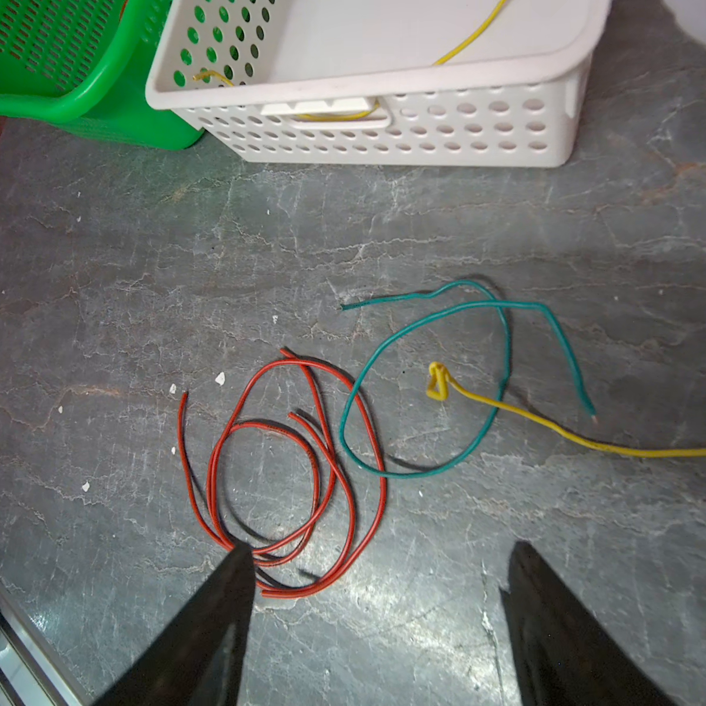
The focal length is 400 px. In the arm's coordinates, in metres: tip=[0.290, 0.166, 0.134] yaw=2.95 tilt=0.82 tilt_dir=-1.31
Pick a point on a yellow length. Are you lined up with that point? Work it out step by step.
Yellow length: at (442, 378)
Going straight down, the gripper lands at: (476, 513)
Offset right in the image ≈ -0.015 m
Offset up in the image ≈ 0.065 m
Image right, in the arm's axes = (cos(yaw), sin(yaw)) = (cos(2.95), sin(2.95)) = (-0.982, 0.190)
Image up, in the arm's axes = (-sin(yaw), cos(yaw)) = (-0.190, -0.982)
Move = offset right * image right + offset up * image up = -0.015 * (-0.982, 0.190) + 0.065 * (-0.190, -0.982) = (0.002, -0.067) m
Goal = tip + move = (0.290, 0.166) + (0.002, -0.067) = (0.292, 0.099) m
Length of the move = sqrt(0.002^2 + (-0.067)^2) = 0.067 m
Lined up (within 0.02 m)? 0.067 >= 0.02, so no
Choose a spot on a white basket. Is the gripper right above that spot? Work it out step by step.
White basket: at (328, 57)
Going straight down, the gripper lands at: (476, 513)
Offset right in the image ≈ -0.090 m
Offset up in the image ≈ 0.294 m
Image right, in the arm's axes = (cos(yaw), sin(yaw)) = (cos(2.95), sin(2.95)) = (-0.982, 0.190)
Image up, in the arm's axes = (-sin(yaw), cos(yaw)) = (-0.190, -0.982)
Move = offset right * image right + offset up * image up = -0.090 * (-0.982, 0.190) + 0.294 * (-0.190, -0.982) = (0.033, -0.306) m
Goal = tip + move = (0.290, 0.166) + (0.033, -0.306) = (0.323, -0.140) m
Length of the move = sqrt(0.033^2 + (-0.306)^2) = 0.308 m
Lined up (within 0.02 m)? 0.308 >= 0.02, so no
